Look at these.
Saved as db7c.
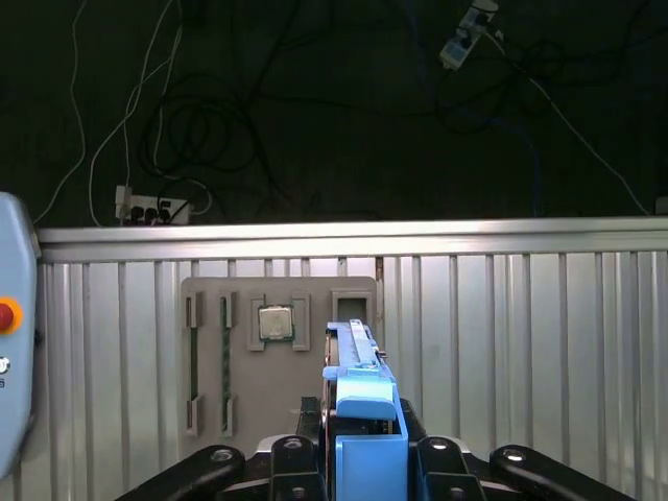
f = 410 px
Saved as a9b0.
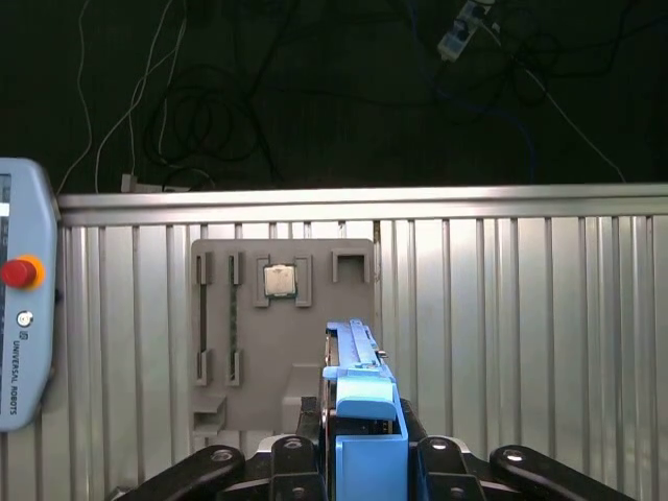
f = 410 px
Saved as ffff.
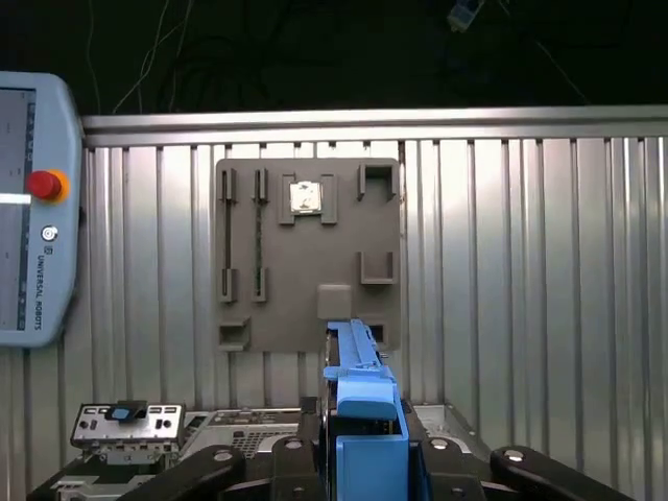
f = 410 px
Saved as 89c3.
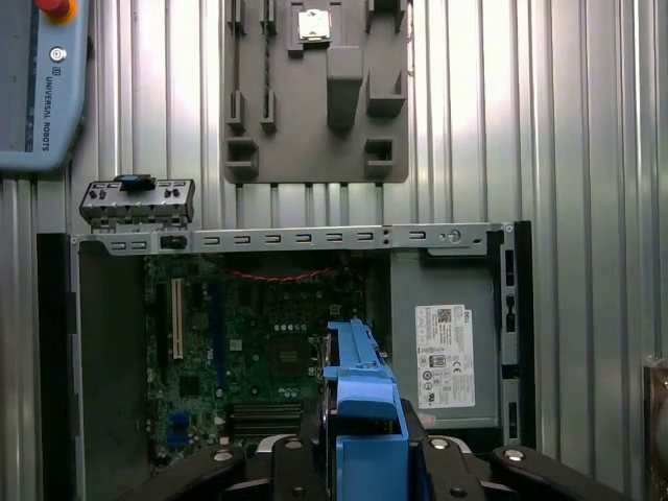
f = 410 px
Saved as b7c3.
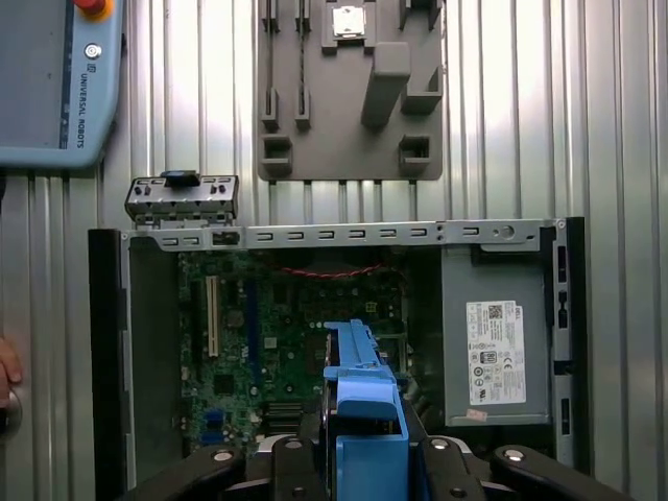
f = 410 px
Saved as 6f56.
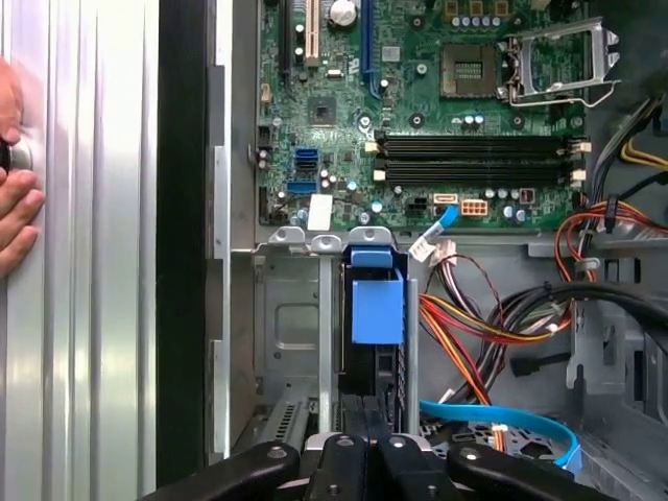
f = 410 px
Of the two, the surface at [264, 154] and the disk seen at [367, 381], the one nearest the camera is the disk seen at [367, 381].
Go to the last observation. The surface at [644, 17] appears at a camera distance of 25.7 centimeters.
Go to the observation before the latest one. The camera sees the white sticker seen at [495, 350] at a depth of 31.0 centimeters.
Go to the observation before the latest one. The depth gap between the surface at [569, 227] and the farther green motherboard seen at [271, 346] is 15.1 centimeters.
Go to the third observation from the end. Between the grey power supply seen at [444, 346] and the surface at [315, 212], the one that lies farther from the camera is the surface at [315, 212].
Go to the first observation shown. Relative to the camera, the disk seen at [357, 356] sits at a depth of 17.0 centimeters.
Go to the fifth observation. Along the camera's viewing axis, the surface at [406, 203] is 47.0 centimeters out.
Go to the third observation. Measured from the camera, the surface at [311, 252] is 46.5 centimeters away.
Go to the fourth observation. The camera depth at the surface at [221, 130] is 47.3 centimeters.
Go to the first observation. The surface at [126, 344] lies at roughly 44.8 centimeters from the camera.
